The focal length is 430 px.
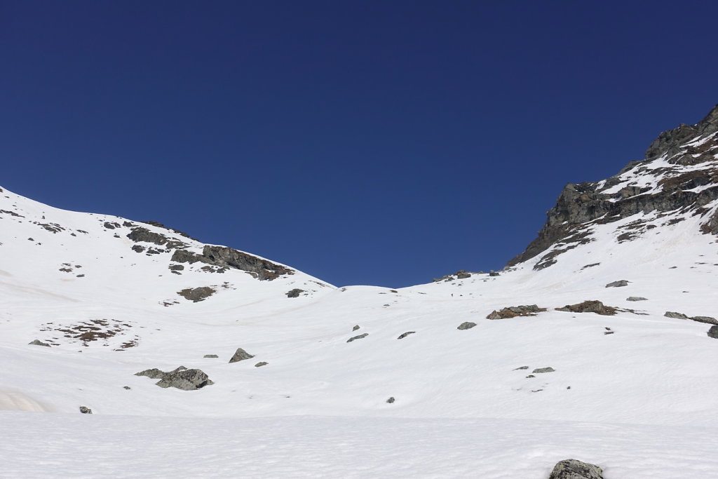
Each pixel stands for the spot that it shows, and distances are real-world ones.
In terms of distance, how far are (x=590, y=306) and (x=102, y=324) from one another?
156 ft

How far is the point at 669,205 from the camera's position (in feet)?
251

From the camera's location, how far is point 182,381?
24.7 metres

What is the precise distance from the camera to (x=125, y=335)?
4434 cm

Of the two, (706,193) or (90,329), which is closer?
(90,329)

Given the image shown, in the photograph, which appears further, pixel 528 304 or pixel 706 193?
pixel 706 193

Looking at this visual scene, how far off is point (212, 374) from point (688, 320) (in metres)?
29.3

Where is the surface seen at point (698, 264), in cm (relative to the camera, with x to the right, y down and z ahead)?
(3772, 273, 4775)

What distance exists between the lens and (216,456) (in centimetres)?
882

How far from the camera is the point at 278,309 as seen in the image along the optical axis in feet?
212

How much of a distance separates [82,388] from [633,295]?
39833mm

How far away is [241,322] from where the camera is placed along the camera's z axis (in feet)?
183

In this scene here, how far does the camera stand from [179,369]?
25.6m

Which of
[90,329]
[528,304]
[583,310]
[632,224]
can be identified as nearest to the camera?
[583,310]

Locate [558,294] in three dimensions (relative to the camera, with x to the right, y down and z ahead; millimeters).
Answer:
(21250, 5826, 45719)

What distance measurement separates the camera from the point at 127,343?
42.1m

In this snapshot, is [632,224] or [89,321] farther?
[632,224]

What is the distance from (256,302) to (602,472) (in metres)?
67.6

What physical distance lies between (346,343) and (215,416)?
46.5ft

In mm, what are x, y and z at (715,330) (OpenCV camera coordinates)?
(15953, 4078, 19203)

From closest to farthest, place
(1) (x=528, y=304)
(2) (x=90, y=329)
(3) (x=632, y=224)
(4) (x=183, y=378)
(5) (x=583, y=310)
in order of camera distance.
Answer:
(4) (x=183, y=378)
(5) (x=583, y=310)
(1) (x=528, y=304)
(2) (x=90, y=329)
(3) (x=632, y=224)

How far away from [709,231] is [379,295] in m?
44.7

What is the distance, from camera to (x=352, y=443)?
32.2ft
